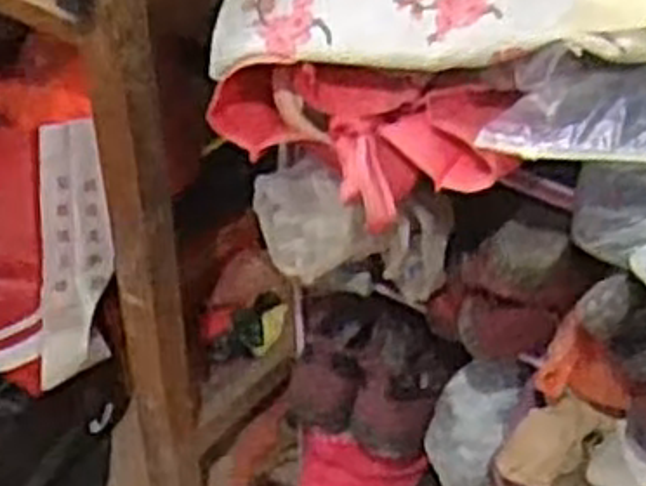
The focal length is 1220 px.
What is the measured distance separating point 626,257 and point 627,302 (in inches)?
1.94

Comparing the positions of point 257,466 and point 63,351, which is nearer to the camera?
point 63,351

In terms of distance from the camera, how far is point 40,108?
1.322 m

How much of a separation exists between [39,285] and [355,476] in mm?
408

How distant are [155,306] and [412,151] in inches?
15.30

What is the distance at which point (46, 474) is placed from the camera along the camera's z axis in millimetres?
1353

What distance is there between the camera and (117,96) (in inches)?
40.61

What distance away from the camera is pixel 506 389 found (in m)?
1.157

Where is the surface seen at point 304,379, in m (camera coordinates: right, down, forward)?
(-0.019, 0.139, 1.230)

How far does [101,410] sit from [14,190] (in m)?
0.364

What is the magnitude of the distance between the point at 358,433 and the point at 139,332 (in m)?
0.239

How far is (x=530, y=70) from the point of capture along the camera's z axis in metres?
0.797

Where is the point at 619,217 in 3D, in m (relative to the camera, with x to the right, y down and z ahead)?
(0.208, -0.017, 0.857)

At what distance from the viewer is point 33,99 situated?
1.336m

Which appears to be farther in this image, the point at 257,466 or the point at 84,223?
the point at 257,466

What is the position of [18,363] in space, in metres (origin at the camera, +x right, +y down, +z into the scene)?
(-0.307, 0.122, 1.219)

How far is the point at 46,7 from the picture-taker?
3.444 ft

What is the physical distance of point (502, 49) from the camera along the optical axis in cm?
80.6

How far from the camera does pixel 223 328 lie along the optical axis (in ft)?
4.838

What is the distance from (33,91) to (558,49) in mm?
734
